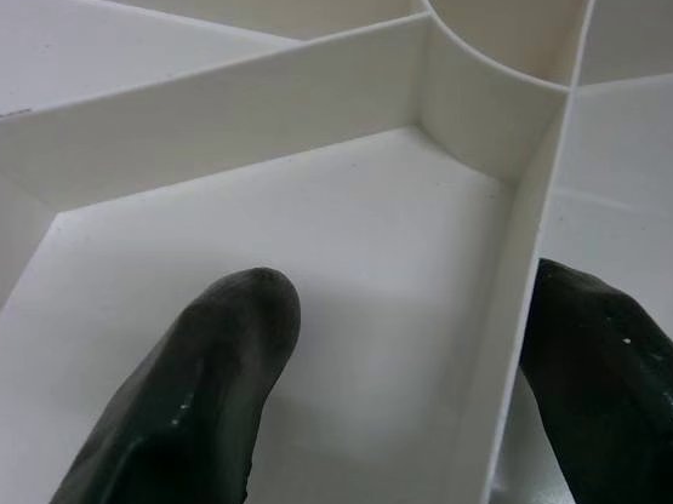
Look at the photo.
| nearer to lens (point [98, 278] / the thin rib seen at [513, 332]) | the thin rib seen at [513, 332] |
